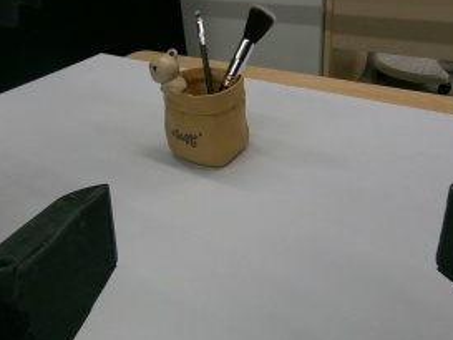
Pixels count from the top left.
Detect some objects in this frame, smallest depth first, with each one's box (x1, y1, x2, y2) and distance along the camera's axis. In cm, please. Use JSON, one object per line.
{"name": "black makeup brush", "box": [219, 5, 275, 91], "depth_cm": 32.4}
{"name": "brown pen holder", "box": [163, 68, 249, 168], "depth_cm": 32.8}

